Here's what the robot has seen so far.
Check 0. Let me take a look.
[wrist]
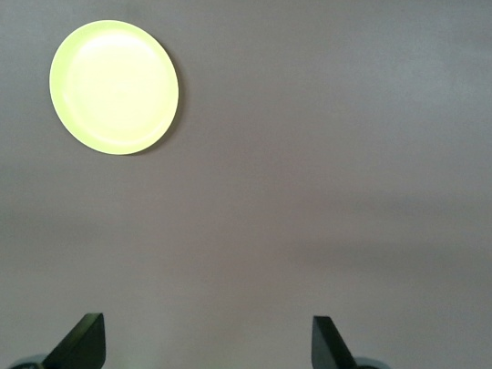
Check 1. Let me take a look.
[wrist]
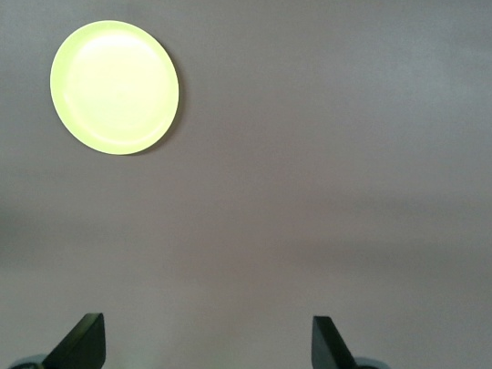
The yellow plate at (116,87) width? 7.2 in
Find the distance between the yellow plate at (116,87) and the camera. 20.2 in
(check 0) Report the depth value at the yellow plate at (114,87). 20.2 in
